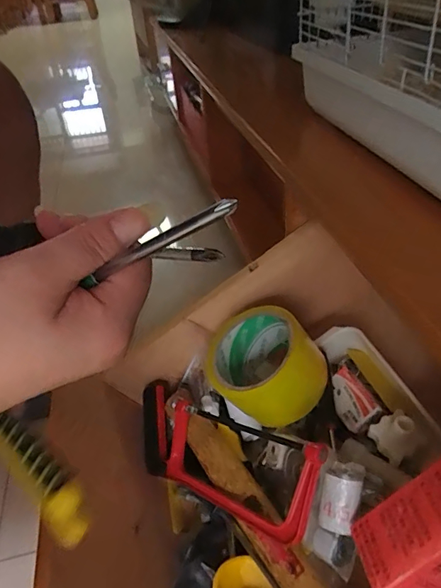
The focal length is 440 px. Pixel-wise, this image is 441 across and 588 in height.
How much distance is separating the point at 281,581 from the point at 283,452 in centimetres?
9.4

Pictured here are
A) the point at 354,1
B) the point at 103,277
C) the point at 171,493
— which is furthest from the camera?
the point at 171,493

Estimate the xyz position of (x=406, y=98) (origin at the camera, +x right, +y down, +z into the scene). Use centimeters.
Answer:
(13.5, -14.2, 31.8)

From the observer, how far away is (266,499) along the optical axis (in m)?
0.365

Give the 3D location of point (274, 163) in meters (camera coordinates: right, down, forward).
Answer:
(0.058, -0.140, 0.468)

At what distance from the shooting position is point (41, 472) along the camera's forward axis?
0.875ft

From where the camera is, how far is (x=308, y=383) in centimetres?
40.0

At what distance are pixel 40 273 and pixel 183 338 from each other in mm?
327

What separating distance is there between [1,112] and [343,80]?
14.19 inches

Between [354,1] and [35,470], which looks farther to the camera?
[354,1]

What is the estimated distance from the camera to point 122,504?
1.357ft

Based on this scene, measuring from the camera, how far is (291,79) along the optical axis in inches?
36.54

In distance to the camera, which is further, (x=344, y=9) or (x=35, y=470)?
(x=344, y=9)

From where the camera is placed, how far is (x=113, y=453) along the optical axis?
1.462ft

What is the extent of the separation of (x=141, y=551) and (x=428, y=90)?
17.35 inches

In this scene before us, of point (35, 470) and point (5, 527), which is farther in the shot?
point (5, 527)

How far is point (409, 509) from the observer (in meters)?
0.270

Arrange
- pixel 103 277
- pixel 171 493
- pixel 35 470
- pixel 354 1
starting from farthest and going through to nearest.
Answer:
pixel 171 493 → pixel 354 1 → pixel 35 470 → pixel 103 277

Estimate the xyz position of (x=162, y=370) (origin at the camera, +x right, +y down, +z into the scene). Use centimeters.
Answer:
(-6.8, 9.0, 51.4)

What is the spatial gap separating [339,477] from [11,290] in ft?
0.840

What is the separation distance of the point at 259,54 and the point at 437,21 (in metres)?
0.916

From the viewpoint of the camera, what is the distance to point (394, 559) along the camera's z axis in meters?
0.261

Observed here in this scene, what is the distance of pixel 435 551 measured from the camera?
0.245 metres
